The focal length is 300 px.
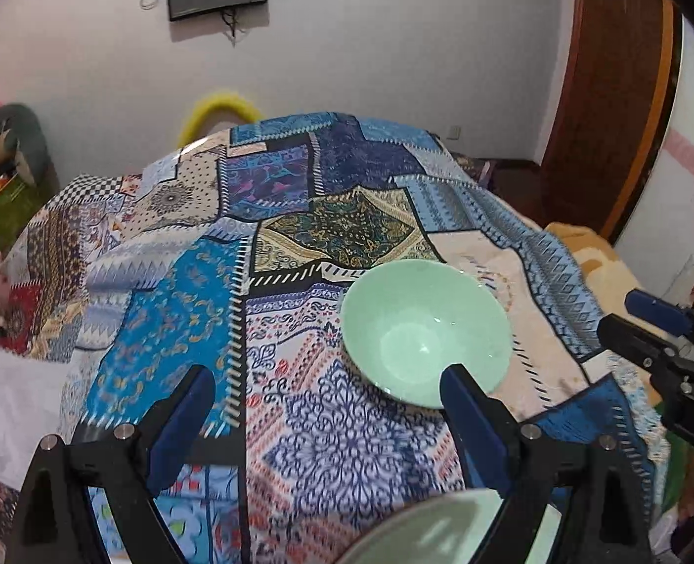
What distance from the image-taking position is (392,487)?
174 mm

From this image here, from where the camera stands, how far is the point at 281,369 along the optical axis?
0.856 feet

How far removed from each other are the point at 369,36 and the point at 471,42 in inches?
23.87

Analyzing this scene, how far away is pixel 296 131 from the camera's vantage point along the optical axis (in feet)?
2.032

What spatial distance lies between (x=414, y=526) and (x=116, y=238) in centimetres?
68.5

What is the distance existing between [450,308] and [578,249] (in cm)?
23.4

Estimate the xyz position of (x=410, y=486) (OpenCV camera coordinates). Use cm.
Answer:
(4.6, 14.2, 17.3)

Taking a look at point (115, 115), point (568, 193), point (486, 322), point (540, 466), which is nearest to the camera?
point (540, 466)

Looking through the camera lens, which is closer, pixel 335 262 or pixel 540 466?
pixel 540 466

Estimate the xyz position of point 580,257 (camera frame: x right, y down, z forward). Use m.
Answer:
(0.312, -0.033, 0.316)

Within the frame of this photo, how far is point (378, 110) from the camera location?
1362 mm

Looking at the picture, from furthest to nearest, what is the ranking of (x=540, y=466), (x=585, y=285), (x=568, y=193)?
(x=568, y=193) > (x=585, y=285) > (x=540, y=466)

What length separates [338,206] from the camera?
0.453 m

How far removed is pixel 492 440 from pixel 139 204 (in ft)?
2.298

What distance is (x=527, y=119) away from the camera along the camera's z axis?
64.13 inches

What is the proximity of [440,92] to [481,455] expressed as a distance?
1746mm

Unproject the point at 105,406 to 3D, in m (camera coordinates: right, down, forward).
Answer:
(-0.233, 0.122, 0.208)

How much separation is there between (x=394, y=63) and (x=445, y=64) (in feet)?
1.012

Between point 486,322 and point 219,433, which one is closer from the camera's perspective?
point 219,433

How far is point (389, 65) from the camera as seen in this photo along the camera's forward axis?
118.7 cm

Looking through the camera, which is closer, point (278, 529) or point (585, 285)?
point (278, 529)

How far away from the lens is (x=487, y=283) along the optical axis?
31.2cm

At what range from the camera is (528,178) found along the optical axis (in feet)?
6.141
